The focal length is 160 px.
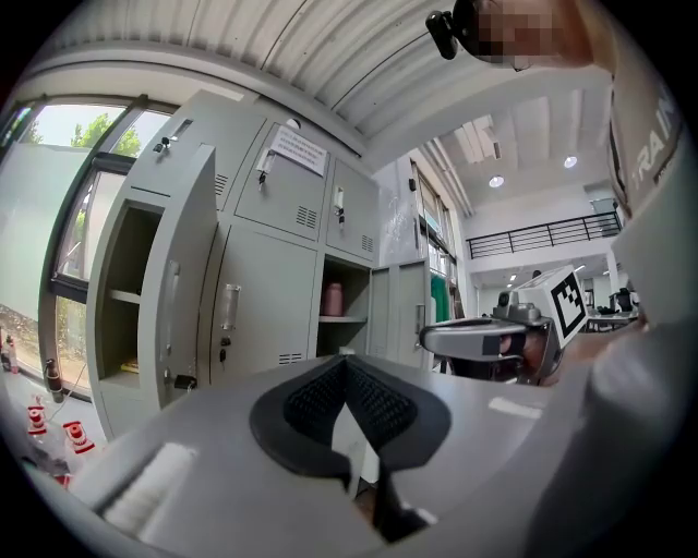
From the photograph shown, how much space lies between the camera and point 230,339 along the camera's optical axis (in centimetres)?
33.0

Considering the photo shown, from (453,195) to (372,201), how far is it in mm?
5981

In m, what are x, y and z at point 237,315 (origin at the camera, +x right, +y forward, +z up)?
(-0.263, 0.349, -0.093)

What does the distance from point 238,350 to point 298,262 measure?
28.8cm

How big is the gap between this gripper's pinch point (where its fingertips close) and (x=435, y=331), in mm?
91

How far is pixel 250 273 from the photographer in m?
0.382

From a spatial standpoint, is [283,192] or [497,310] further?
[283,192]

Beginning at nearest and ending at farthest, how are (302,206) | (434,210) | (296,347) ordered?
(296,347)
(302,206)
(434,210)

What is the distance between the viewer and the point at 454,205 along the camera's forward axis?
5.135 m

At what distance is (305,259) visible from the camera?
49.2 cm

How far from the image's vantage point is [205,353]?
0.287 metres

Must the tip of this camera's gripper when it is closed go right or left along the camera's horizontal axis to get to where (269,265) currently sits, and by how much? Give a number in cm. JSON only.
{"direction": "left", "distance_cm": 21.3}

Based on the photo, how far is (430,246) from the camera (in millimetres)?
3384

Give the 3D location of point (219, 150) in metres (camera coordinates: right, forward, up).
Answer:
(-0.359, 0.327, 0.359)

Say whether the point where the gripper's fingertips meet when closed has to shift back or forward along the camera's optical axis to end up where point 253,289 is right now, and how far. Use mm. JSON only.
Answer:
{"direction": "forward", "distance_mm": 273}

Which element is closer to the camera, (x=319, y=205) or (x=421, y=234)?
(x=319, y=205)

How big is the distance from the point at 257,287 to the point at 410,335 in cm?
49.1

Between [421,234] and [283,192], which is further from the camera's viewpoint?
[421,234]

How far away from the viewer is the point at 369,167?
1.598m

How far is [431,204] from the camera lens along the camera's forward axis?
14.284 feet

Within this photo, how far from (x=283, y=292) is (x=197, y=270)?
0.724ft

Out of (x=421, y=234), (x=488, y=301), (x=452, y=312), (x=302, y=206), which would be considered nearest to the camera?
(x=302, y=206)

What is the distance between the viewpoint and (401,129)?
1.147 m

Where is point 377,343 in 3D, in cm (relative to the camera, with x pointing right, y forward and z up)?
(12.4, 61.8, -26.5)

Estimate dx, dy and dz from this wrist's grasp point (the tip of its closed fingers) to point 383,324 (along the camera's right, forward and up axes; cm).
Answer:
(13.5, 50.6, -13.1)

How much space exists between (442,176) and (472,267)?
11.599 feet

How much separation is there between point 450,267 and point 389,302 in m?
5.017
